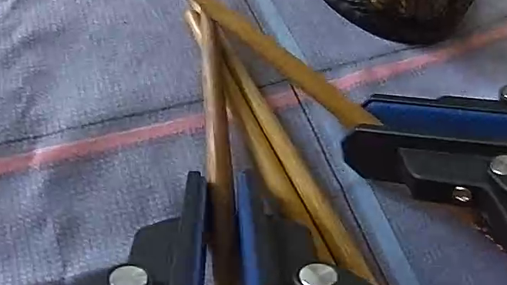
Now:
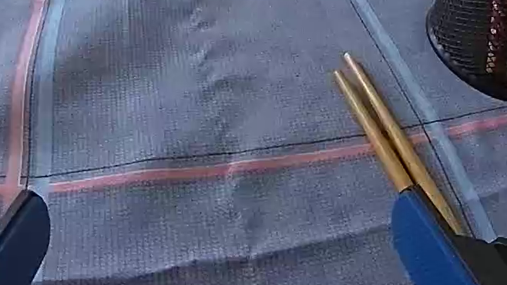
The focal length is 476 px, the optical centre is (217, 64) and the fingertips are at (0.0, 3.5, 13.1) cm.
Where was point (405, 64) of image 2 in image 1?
out of view
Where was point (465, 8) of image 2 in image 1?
out of view
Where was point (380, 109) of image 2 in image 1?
[234, 63]
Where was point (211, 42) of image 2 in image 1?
out of view
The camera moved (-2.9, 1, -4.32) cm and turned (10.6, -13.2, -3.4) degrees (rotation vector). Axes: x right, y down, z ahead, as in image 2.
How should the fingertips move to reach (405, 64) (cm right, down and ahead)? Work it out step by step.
Same point in image 1: out of view, so can't triangulate
Depth ~ 21.2 cm
Right of the camera ~ 8.9 cm
Down from the camera ~ 0.0 cm
From the fingertips = (right, down, depth) - fingertips = (8.9, 0.0, 21.2) - (0.0, 3.5, 13.1) = (8.9, -3.5, 8.1) cm
Is that point where the fingertips would close? no
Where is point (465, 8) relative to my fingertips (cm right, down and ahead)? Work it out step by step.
Same point in image 1: out of view, so can't triangulate
Depth ~ 19.6 cm
Right of the camera ~ 11.3 cm
Down from the camera ~ -2.6 cm
From the fingertips = (right, down, depth) - fingertips = (11.3, -2.6, 19.6) - (0.0, 3.5, 13.1) = (11.3, -6.1, 6.5) cm
Is that point where the fingertips would close? no
